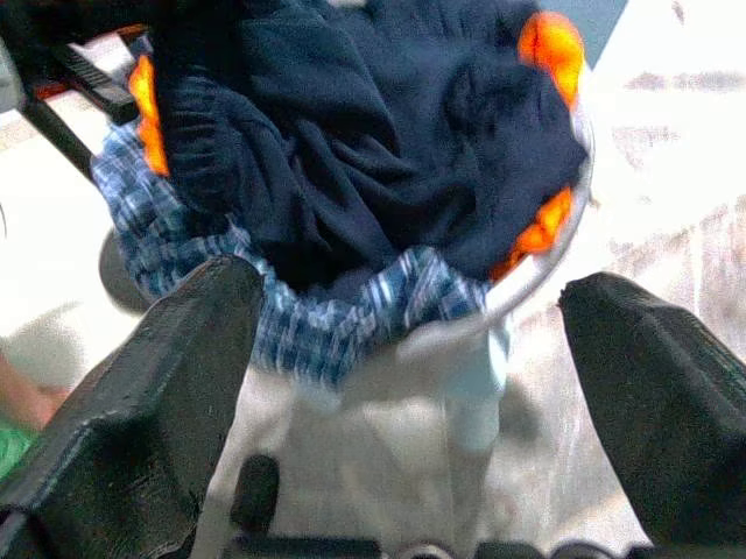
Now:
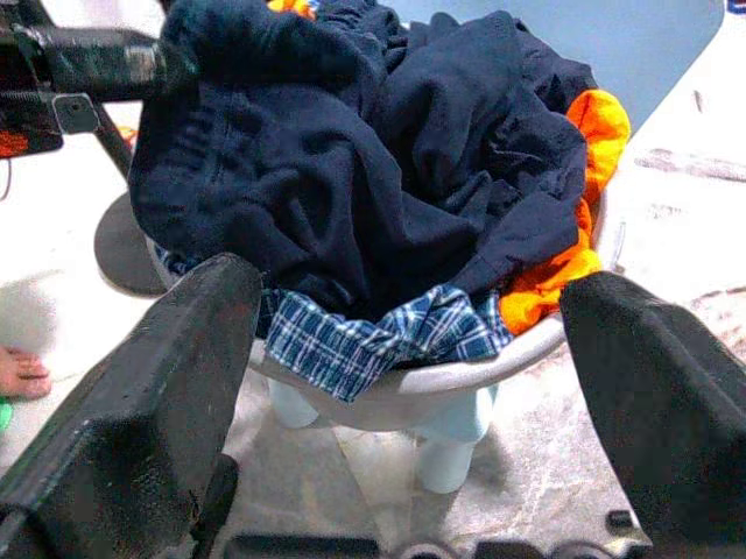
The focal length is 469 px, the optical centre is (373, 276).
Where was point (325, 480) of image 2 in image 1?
[362, 459]
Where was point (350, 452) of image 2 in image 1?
[382, 428]
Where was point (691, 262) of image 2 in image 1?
[696, 180]
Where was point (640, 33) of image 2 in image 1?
out of view
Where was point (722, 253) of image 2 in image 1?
[726, 164]
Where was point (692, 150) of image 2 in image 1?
[681, 64]
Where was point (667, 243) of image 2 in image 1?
[667, 166]
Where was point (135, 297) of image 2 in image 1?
hidden
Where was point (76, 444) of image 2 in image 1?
on the gripper
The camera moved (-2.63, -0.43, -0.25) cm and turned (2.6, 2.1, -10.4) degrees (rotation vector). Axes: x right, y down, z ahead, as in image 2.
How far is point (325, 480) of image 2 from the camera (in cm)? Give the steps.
In image 1: (362, 459)
Lens distortion: small
Corrected for the turn = (362, 459) rotated by (-2.6, -2.1, 10.4) degrees = (309, 478)
Shift in x = 309 − 325 = -16 px
Pixels from centre = 309 − 373 = -64 px
Depth = (focal length × move right − pixels from centre × move ahead) ÷ shift = (469 × (-2.63) − (-64) × (-0.25)) ÷ (-16) = (-1233.47 − 16) ÷ (-16) = -1249.47 ÷ (-16) = 78.1 cm
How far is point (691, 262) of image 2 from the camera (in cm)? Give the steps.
In image 1: (696, 180)
Lens distortion: small
Corrected for the turn = (696, 180) rotated by (-2.6, -2.1, 10.4) degrees = (679, 260)
Shift in x = 679 − 691 = -12 px
Pixels from centre = 679 − 373 = 306 px
Depth = (focal length × move right − pixels from centre × move ahead) ÷ shift = (469 × (-2.63) − 306 × (-0.25)) ÷ (-12) = (-1233.47 − (-76.5)) ÷ (-12) = -1156.97 ÷ (-12) = 96.4 cm
